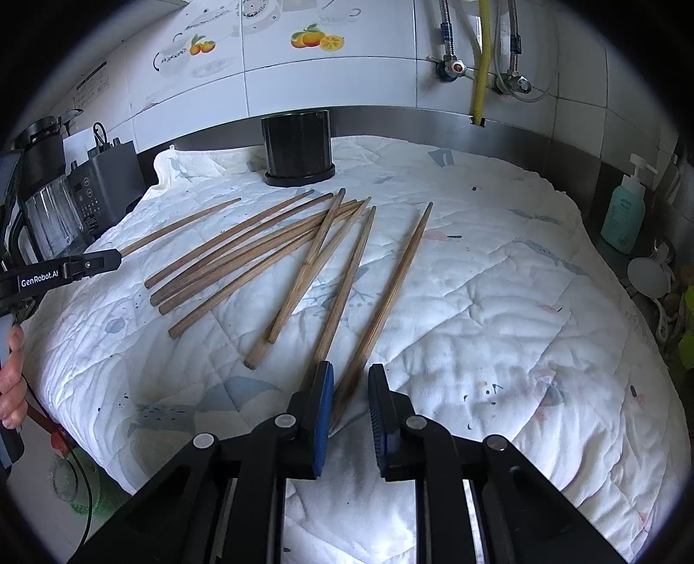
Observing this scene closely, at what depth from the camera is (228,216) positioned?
11.58 inches

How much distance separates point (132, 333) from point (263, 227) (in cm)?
16.2

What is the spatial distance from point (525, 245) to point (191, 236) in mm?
362

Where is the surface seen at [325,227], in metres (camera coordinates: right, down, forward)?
(-0.021, -0.066, 0.236)

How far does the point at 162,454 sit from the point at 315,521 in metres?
0.081

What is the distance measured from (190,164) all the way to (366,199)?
428 millimetres

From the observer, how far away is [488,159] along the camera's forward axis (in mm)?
408

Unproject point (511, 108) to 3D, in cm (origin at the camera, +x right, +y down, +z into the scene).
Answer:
(33.7, -39.4, 36.4)

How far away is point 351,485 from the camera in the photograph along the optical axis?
90mm

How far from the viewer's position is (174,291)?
7.31 inches

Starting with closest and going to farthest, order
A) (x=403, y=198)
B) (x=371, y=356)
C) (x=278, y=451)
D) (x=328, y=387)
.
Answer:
1. (x=278, y=451)
2. (x=328, y=387)
3. (x=371, y=356)
4. (x=403, y=198)

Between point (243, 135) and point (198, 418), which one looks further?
point (243, 135)

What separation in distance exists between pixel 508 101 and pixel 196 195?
2.077 ft

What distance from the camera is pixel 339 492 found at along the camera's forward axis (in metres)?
0.088

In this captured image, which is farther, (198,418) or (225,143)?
(225,143)

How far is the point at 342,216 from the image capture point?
262mm

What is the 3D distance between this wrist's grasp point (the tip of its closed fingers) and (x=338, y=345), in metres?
0.020

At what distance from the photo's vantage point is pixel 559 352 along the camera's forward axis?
127 millimetres

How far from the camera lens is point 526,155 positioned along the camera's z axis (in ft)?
1.335

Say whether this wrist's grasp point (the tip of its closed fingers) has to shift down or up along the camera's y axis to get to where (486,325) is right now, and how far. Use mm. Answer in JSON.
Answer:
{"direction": "up", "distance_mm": 21}

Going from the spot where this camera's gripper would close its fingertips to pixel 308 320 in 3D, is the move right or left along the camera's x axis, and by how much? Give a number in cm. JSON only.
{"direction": "left", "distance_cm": 2.5}

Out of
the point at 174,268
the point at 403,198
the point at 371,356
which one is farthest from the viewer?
the point at 403,198

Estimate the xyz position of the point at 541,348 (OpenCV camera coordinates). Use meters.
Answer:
(0.120, 0.030, 0.131)

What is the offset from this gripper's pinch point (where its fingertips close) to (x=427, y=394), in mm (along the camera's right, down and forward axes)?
(36, 9, -12)

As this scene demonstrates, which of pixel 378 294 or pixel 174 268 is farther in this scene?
pixel 174 268

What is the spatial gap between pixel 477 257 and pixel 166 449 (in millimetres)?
253

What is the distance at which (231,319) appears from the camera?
0.160m
